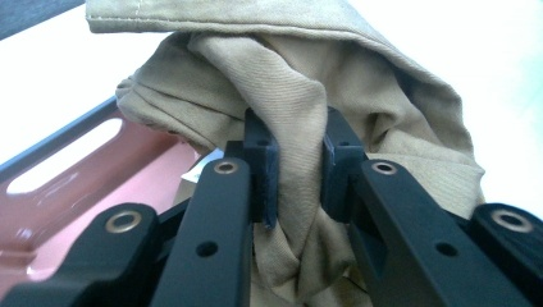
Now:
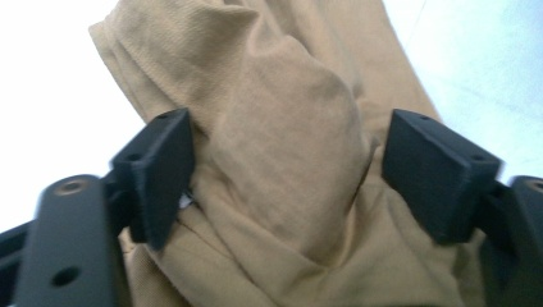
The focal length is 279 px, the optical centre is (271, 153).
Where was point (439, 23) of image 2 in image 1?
[486, 58]
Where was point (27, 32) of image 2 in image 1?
out of view
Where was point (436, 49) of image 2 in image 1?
[481, 67]
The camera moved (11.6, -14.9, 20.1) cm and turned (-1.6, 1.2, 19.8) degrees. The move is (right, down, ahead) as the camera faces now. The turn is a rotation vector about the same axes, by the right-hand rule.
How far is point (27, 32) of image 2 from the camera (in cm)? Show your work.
Match in image 1: out of view, so can't triangulate
Estimated depth ≈ 17.4 cm
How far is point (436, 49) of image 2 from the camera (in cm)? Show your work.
Match in image 1: (481, 67)
Lens distortion: small
Without the rotation = (481, 67) rotated by (1.6, -1.2, -19.8) degrees = (432, -5)
Shift in y = -5 − 49 = -54 px
Pixels from centre = -5 − 153 = -158 px
Depth = (focal length × move down − pixels from centre × move ahead) / shift = (279 × (-14.9) − (-158) × 20.1) / (-54) = (-4157.1 − (-3175.8)) / (-54) = -981.3 / (-54) = 18.2 cm
